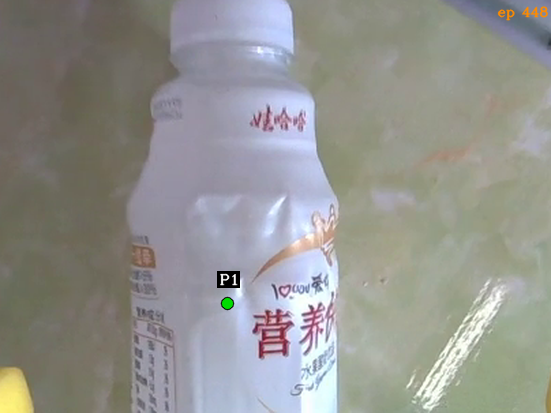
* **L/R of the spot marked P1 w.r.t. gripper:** left
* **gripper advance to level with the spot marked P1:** 5 centimeters
